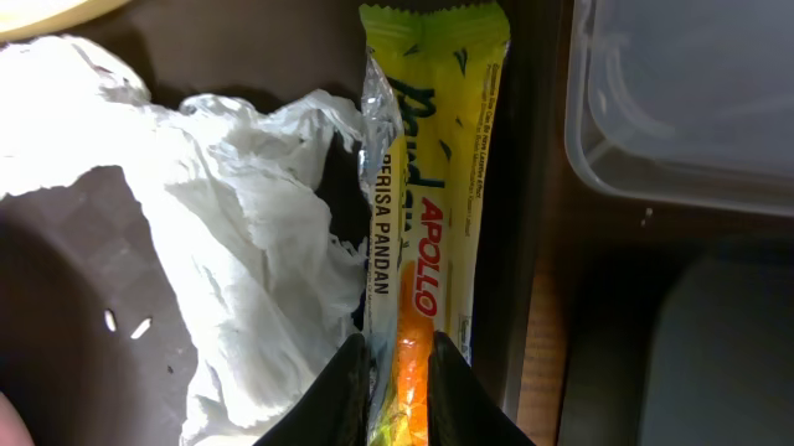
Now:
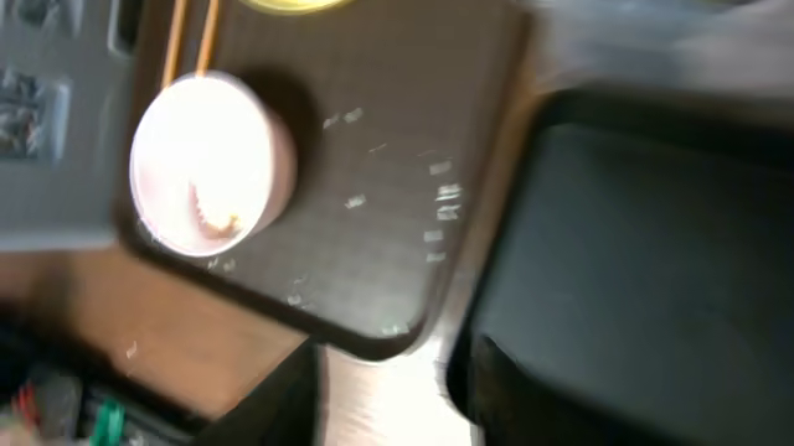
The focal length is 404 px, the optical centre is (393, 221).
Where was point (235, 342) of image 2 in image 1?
out of view
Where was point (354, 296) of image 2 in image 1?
out of view
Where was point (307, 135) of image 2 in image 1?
[68, 360]
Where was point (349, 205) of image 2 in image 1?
out of view
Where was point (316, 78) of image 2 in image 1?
[67, 217]
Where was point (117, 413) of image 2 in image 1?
out of view
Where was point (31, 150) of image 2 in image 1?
out of view
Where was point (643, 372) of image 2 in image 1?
out of view
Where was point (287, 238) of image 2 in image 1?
out of view
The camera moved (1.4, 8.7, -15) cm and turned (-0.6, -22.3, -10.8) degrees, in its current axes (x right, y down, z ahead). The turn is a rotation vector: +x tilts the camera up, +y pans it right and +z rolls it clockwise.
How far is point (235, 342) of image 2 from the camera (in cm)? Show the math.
In image 1: out of view, so can't triangulate
Depth ~ 32.6 cm
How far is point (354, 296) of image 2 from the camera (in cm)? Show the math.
In image 1: out of view, so can't triangulate
Depth ~ 28.6 cm
